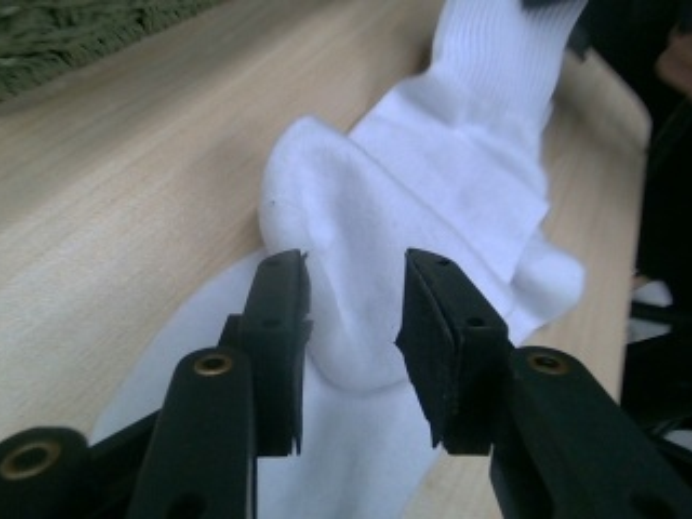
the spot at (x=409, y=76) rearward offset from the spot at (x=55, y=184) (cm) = 10.9
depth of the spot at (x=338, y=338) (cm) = 11.4
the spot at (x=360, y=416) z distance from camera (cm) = 13.4
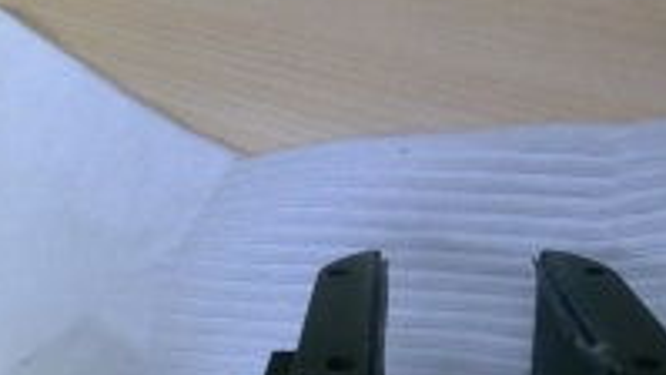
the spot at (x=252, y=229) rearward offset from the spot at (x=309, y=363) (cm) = 7.6
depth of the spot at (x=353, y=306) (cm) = 8.2
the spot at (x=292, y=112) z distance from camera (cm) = 15.7
